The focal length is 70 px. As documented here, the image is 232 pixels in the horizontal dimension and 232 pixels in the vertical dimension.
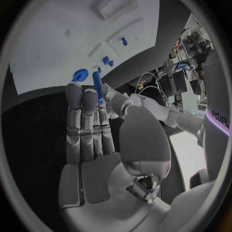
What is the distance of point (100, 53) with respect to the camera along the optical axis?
166mm

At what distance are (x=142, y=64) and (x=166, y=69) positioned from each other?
0.833 metres

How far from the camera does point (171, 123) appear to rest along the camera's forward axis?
33.1cm

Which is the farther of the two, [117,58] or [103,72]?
[103,72]

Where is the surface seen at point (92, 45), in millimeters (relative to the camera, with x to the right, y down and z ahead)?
(-61, -151, 129)

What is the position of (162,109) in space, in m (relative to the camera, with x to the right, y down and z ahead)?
(0.304, -0.029, 0.348)

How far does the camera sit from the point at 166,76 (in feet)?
2.622

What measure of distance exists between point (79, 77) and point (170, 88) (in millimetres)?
1227

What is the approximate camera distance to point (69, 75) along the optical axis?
0.189 m

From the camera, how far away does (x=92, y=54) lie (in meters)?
0.156

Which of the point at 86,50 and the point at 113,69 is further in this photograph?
the point at 113,69

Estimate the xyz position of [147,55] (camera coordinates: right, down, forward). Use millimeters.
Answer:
(173, -259, 267)

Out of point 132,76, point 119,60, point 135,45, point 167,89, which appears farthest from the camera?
point 167,89

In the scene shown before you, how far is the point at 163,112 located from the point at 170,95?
86.2 cm

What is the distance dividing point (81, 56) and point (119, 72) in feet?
0.915

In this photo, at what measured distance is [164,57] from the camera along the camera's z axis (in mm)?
299

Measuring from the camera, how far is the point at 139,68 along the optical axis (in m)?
0.409

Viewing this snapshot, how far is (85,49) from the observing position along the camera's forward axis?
12.8 cm

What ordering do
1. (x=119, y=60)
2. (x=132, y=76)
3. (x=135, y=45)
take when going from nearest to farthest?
(x=135, y=45), (x=119, y=60), (x=132, y=76)

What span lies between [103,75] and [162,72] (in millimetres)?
1088

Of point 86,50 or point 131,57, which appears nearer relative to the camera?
point 86,50

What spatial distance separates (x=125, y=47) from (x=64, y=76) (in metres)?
0.237

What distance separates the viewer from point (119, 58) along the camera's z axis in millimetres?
229
